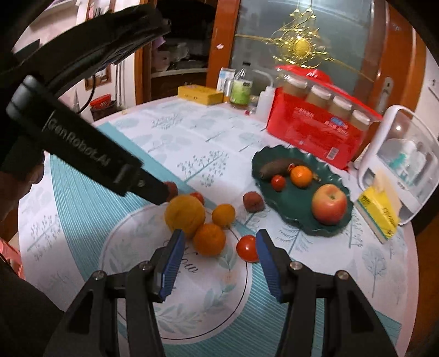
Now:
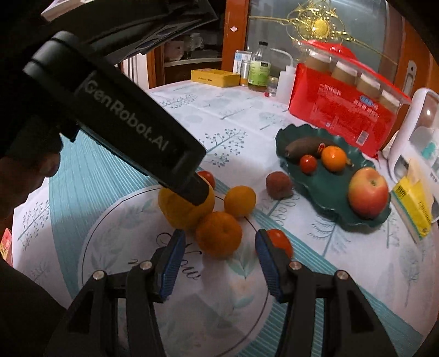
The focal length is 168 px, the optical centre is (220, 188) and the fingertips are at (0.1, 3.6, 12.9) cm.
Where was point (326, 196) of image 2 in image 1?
[292, 208]
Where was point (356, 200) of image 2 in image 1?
[317, 210]
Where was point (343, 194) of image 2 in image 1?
[308, 206]
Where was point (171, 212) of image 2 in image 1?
[176, 225]
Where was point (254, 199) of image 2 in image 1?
[233, 212]
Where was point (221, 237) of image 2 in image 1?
[210, 241]
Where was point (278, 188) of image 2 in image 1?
[252, 204]
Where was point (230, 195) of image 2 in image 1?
[216, 210]
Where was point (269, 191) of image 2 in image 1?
[245, 206]
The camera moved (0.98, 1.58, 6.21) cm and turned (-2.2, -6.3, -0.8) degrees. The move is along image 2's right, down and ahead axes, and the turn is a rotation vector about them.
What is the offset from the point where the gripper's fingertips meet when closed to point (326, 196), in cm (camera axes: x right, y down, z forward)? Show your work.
Same point in image 1: (292, 208)
Lens distortion: too large to triangulate
Depth by eye ~ 19.8 cm
Right of the camera ~ 14.7 cm
Down from the camera ~ 1.0 cm
Offset = (right, down, depth) - fingertips = (14.7, 1.0, 19.8) - (0.1, 3.6, 12.9) = (14.6, -2.6, 6.9) cm
If I closed now, would that point be between the fingertips? no
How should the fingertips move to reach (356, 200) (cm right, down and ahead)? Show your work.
Same point in image 1: (317, 210)
Lens distortion: too large to triangulate
Depth by eye ~ 16.7 cm
Right of the camera ~ 18.0 cm
Down from the camera ~ 1.5 cm
Offset = (right, down, depth) - fingertips = (18.0, 1.5, 16.7) - (0.1, 3.6, 12.9) = (17.9, -2.1, 3.8) cm
If I closed now, would that point be between the fingertips? no
